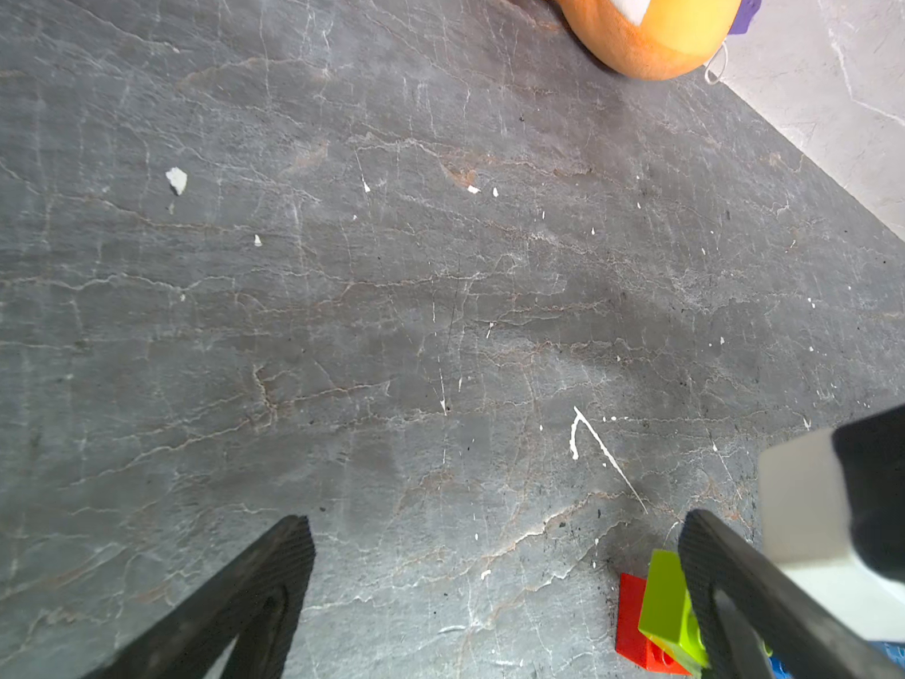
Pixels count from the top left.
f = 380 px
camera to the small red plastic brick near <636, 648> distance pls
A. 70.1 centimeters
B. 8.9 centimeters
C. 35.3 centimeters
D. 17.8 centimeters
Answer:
D. 17.8 centimeters
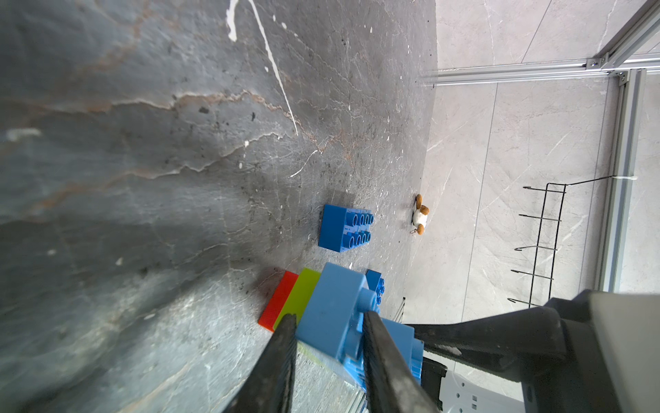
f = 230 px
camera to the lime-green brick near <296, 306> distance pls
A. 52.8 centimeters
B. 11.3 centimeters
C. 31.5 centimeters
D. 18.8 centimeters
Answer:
B. 11.3 centimeters
